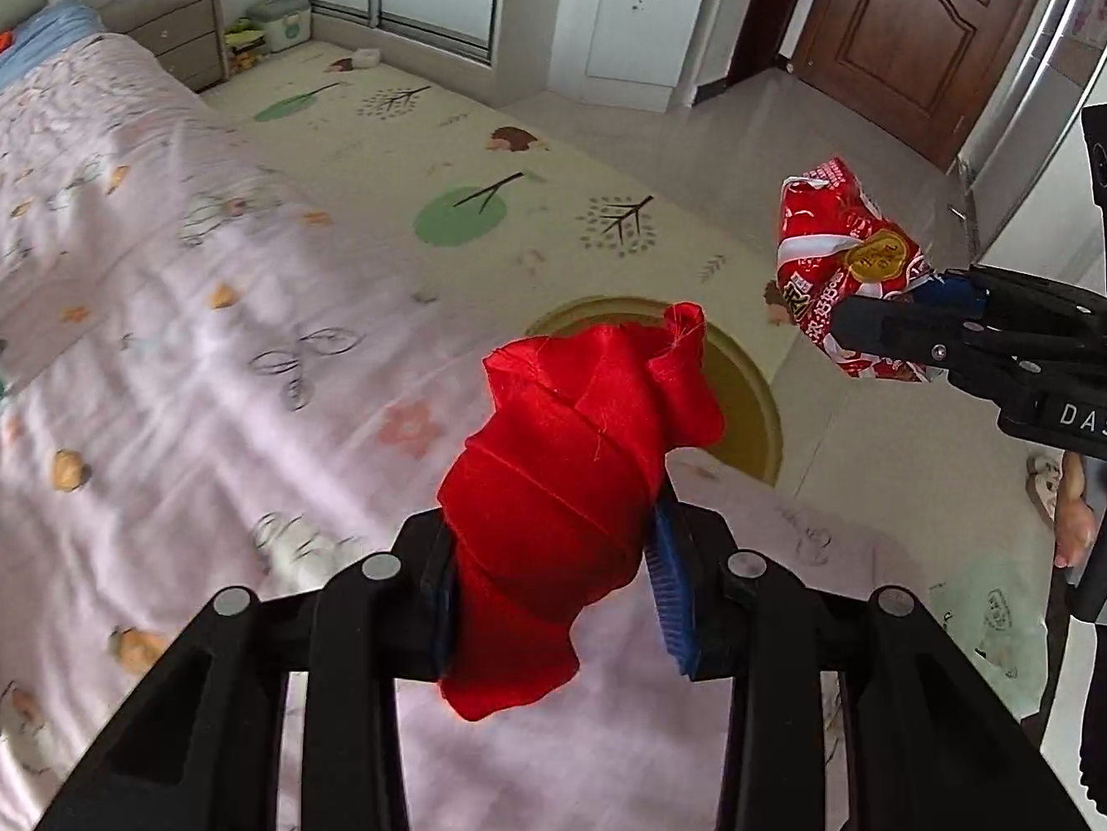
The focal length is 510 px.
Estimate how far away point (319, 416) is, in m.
0.142
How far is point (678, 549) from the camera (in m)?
0.084
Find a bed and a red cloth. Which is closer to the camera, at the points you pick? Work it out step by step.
Bed: pixel (147, 256), depth ~ 17.6 cm
Red cloth: pixel (562, 496), depth ~ 8.9 cm
Compare the depths: 8.9 < 17.6
Answer: red cloth
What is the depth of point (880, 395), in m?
0.920
